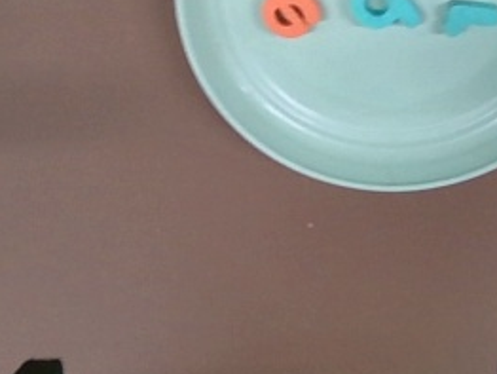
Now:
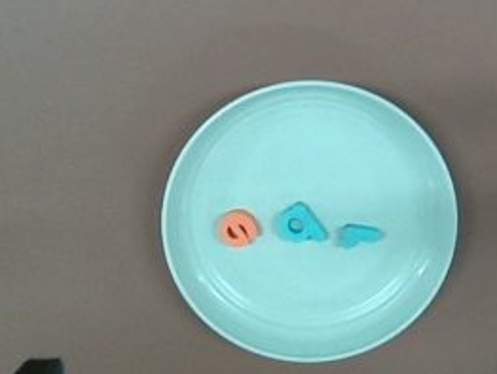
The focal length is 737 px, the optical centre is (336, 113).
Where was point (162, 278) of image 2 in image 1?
[187, 82]
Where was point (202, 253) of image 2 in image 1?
[240, 48]
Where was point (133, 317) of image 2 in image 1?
[154, 135]
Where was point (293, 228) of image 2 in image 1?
[372, 8]
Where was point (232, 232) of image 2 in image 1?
[282, 16]
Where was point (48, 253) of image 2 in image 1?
[25, 52]
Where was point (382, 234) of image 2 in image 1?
out of view
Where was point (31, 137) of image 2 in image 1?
out of view
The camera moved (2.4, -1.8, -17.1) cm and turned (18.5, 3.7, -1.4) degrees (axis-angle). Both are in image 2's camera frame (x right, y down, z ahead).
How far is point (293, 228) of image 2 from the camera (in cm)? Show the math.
Same point in image 1: (372, 8)
Lens distortion: small
Corrected for the turn = (372, 8) rotated by (-18.5, -3.7, 1.4) degrees = (324, 249)
Parallax in x = 324 - 293 = 31 px
Pixels from centre = 324 - 336 = -12 px
Depth = (focal length * move right - pixels from centre * move ahead) / parallax = (737 * 2.4 - (-12) * (-17.1)) / 31 = (1768.8 - 205.2) / 31 = 1563.6 / 31 = 50.4 cm
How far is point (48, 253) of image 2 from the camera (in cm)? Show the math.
Same point in image 1: (25, 52)
Lens distortion: small
Corrected for the turn = (25, 52) rotated by (-18.5, -3.7, 1.4) degrees = (-43, 287)
Parallax in x = -43 - 48 = -91 px
Pixels from centre = -43 - 336 = -379 px
Depth = (focal length * move right - pixels from centre * move ahead) / parallax = (737 * 2.4 - (-379) * (-17.1)) / (-91) = (1768.8 - 6480.9) / (-91) = -4712.1 / (-91) = 51.8 cm
